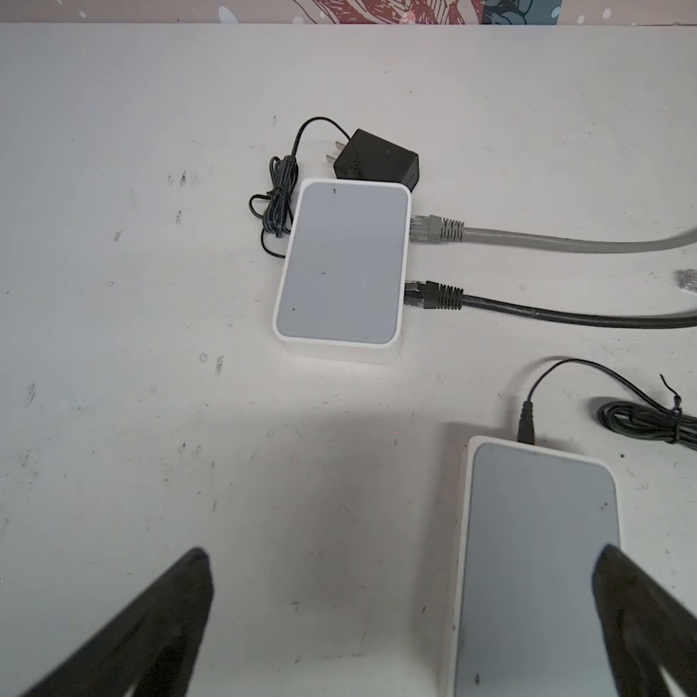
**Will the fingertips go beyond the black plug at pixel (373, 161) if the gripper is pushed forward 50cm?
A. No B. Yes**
B.

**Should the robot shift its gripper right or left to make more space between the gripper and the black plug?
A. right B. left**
A.

